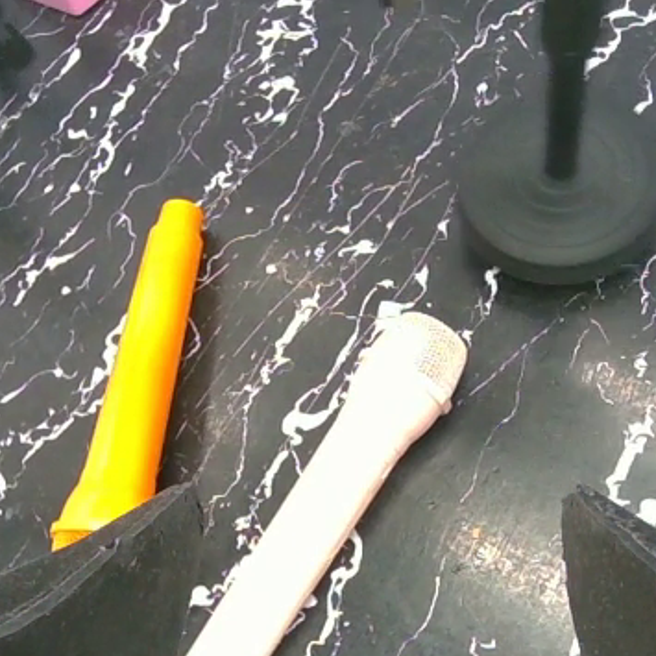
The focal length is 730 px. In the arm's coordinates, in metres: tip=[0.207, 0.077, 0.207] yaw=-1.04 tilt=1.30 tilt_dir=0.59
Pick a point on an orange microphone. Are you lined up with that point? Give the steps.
Orange microphone: pixel (122, 459)
Where the gripper would land if lowered straight down: (475, 631)
Offset right in the picture ≈ -0.163 m
Offset up in the picture ≈ 0.080 m
Picture right, in the arm's axes = (cos(yaw), sin(yaw)) = (cos(-1.04), sin(-1.04)) = (0.506, -0.862)
Picture up, in the arm's axes = (-sin(yaw), cos(yaw)) = (0.862, 0.506)
Move = offset right × picture right + offset up × picture up = -0.163 × (0.506, -0.862) + 0.080 × (0.862, 0.506) = (-0.014, 0.181) m
Target = tip + move = (0.207, 0.077) + (-0.014, 0.181) = (0.193, 0.258) m
Distance to move = √((-0.014)² + 0.181²) = 0.182 m
Lined up (within 0.02 m)? 0.182 ≥ 0.02, so no
